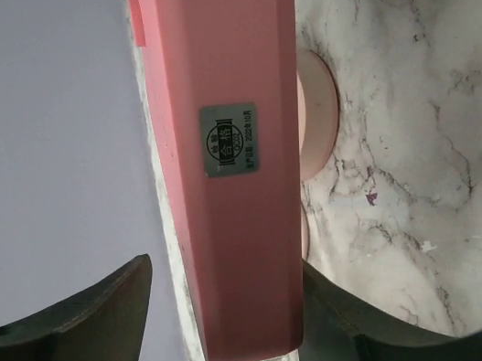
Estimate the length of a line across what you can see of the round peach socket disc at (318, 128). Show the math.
Physical size: about 7.9 cm
Edge pixels: (316, 55), (320, 170)
Size in pixels = sqrt((320 - 316)^2 + (170 - 55)^2) = 115 px
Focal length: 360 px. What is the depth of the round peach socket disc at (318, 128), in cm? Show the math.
Depth = focal length * physical size / size in pixels = 360 * 7.9 / 115 = 24.7 cm
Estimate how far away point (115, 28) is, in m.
0.67
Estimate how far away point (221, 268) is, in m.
0.09
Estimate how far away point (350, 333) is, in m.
0.07
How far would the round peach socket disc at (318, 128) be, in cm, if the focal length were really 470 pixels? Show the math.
Depth = focal length * physical size / size in pixels = 470 * 7.9 / 115 = 32.3 cm
